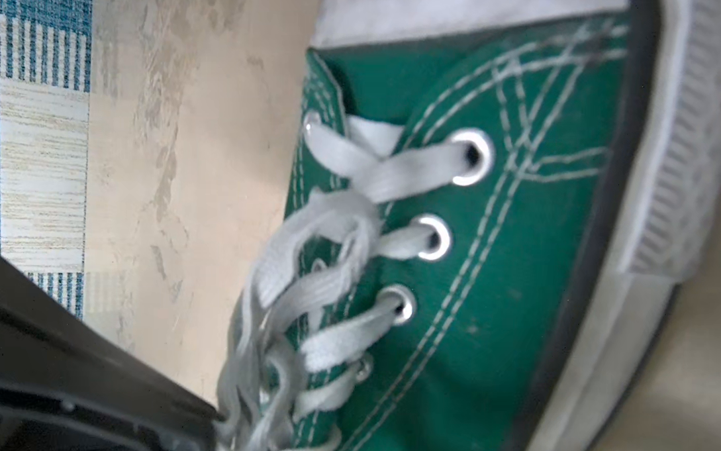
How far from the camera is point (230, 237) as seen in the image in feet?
0.772

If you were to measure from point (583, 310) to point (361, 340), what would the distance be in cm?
4.2

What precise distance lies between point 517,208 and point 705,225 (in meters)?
0.029

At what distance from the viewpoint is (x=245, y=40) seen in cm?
22.8

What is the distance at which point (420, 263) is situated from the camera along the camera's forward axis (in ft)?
0.329

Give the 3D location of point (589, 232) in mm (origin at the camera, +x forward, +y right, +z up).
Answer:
(83, 37, -2)

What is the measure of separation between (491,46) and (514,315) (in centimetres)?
4.5

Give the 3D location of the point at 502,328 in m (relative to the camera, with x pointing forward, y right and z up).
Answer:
(0.091, 0.026, -0.019)

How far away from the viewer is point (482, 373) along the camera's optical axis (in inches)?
3.69

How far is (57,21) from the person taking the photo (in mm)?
557

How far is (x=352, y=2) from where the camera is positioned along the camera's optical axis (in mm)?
105

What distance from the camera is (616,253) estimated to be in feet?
0.273

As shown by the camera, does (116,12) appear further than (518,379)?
Yes

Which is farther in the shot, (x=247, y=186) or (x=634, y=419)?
(x=247, y=186)

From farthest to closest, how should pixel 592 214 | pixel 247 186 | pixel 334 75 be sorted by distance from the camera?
pixel 247 186 > pixel 334 75 > pixel 592 214

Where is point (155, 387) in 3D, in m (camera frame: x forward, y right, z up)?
(0.090, -0.045, -0.033)

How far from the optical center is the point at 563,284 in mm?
85

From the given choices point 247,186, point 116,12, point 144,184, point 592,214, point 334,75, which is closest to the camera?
point 592,214

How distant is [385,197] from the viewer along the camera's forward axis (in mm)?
98

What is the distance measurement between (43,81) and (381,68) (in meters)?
0.647

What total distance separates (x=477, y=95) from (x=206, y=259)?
20.8 cm

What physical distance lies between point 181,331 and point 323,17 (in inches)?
9.39

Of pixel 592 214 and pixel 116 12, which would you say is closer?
pixel 592 214
